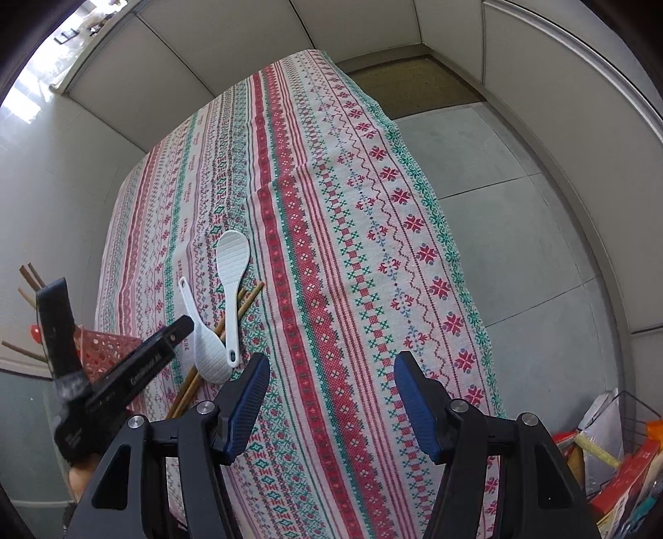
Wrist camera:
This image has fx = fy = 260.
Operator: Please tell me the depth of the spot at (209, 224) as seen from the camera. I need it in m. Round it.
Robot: Roughly 0.28 metres.
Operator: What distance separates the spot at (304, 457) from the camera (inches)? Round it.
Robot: About 7 inches.
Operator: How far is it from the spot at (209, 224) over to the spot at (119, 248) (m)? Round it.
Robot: Approximately 0.29 metres.
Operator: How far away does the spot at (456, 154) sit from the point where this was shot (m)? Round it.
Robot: Estimated at 0.54 metres.
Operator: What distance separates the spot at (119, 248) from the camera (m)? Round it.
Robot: Maybe 0.38 metres.
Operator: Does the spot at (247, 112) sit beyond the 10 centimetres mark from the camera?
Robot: yes
